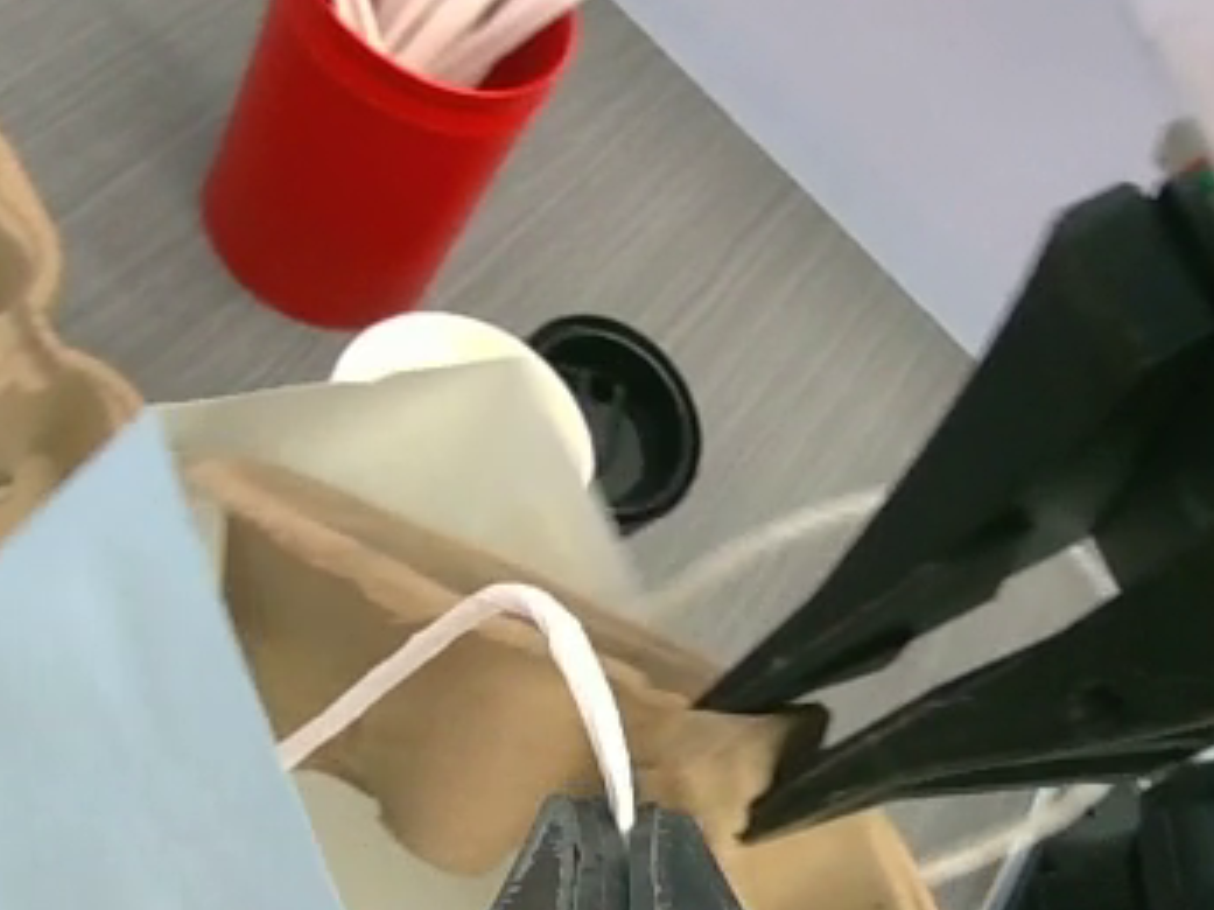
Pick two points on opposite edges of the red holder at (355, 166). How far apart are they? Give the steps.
Real span ≈ 9.9 cm
Opposite edges: (241, 91), (485, 187)
Span in the image = √((485 - 241)² + (187 - 91)²) = 262 px
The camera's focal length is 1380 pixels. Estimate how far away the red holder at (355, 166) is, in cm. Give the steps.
Distance from the camera = focal length · real span / span in the image = 1380 · 9.9 / 262 = 52.1 cm
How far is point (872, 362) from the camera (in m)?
0.75
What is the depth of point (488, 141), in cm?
50.5
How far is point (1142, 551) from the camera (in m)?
0.20
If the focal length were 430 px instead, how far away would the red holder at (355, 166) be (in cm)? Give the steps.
Distance from the camera = focal length · real span / span in the image = 430 · 9.9 / 262 = 16.2 cm
